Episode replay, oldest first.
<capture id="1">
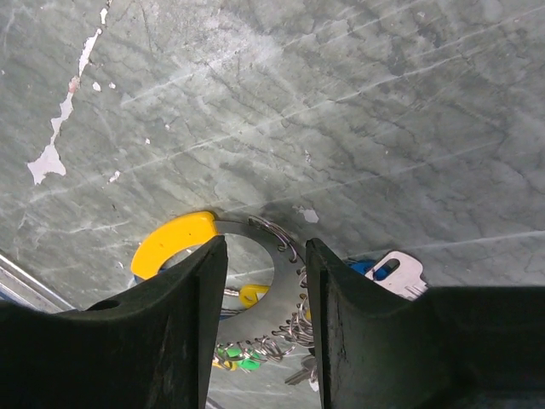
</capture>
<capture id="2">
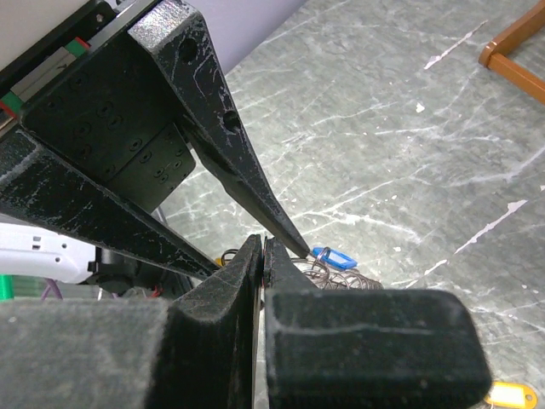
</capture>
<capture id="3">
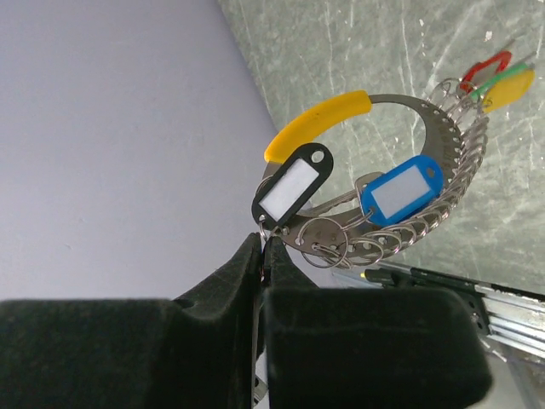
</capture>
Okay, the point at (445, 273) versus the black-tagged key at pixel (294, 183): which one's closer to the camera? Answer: The black-tagged key at pixel (294, 183).
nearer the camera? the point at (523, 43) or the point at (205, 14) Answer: The point at (523, 43).
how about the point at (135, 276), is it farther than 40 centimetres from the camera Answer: Yes.
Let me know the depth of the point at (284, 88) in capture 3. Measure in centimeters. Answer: Approximately 61.3 centimetres.
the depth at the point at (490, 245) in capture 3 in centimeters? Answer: Approximately 39.7 centimetres.
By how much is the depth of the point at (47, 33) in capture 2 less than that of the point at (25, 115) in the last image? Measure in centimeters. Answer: 47.8 centimetres.
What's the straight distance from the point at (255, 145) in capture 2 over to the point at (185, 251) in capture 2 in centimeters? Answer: Approximately 44.4 centimetres.
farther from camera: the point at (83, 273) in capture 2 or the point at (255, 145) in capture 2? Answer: The point at (255, 145) in capture 2.
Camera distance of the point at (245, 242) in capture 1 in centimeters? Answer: Approximately 17.6 centimetres.
